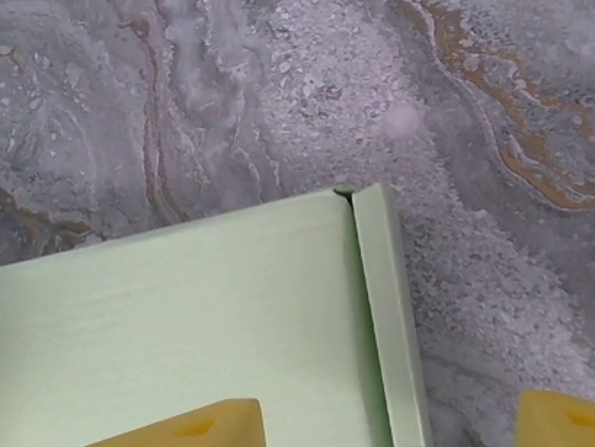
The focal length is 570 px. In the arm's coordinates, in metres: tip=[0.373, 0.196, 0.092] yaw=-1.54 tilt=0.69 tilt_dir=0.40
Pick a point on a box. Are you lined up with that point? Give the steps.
Box: at (163, 337)
Spot straight below the gripper: (463, 374)
Offset right in the image ≈ -0.071 m
Offset up in the image ≈ 0.012 m
Image right, in the arm's axes = (cos(yaw), sin(yaw)) = (cos(-1.54), sin(-1.54)) = (0.031, -1.000)
Image up, in the arm's axes = (-sin(yaw), cos(yaw)) = (1.000, 0.031)
Move = offset right * image right + offset up * image up = -0.071 * (0.031, -1.000) + 0.012 * (1.000, 0.031) = (0.010, 0.071) m
New position = tip + move = (0.373, 0.196) + (0.010, 0.071) = (0.383, 0.267) m
Length of the move = sqrt(0.010^2 + 0.071^2) = 0.072 m
Lined up (within 0.02 m)? 0.072 >= 0.02, so no
